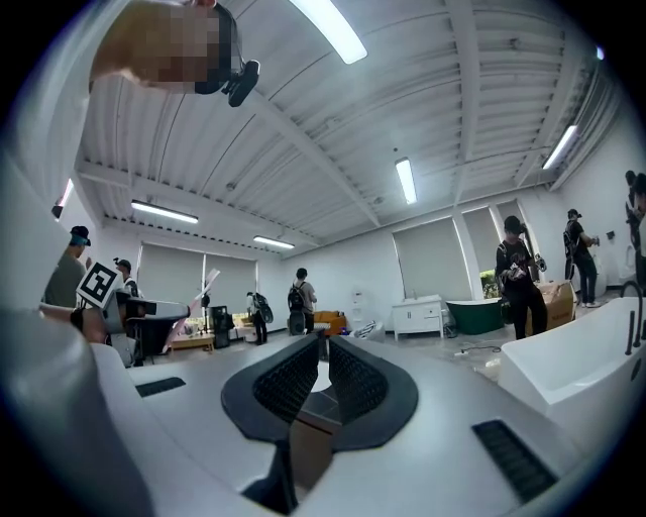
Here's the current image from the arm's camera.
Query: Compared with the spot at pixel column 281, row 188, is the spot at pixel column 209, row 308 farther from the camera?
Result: yep
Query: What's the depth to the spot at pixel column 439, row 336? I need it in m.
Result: 2.33 meters
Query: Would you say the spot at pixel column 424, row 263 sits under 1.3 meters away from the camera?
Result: nope
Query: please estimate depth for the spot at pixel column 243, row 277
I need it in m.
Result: 4.37 meters
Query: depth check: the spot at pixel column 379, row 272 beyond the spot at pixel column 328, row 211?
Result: yep
